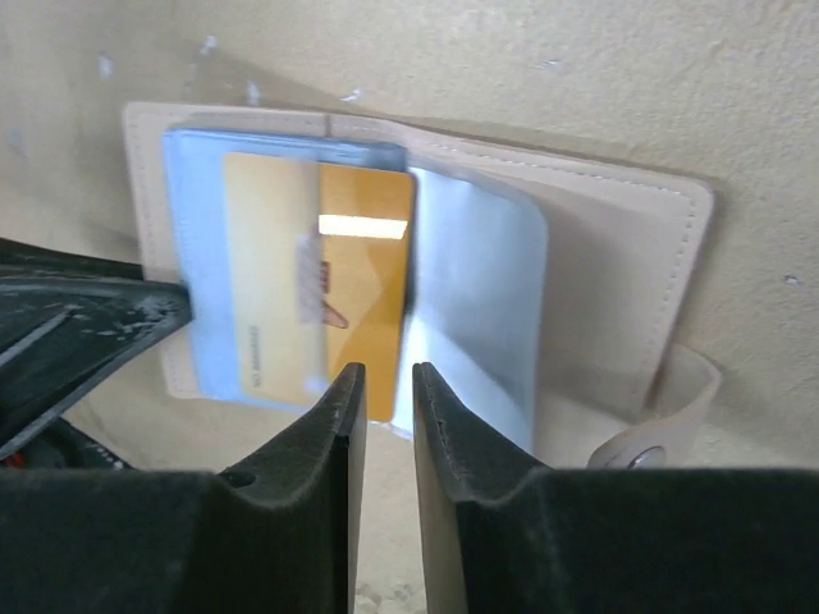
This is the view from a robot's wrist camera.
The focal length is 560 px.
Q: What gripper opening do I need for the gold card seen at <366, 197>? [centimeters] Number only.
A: 2.5
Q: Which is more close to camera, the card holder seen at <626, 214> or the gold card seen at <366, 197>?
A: card holder
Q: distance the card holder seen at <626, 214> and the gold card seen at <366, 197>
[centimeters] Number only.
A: 6.6
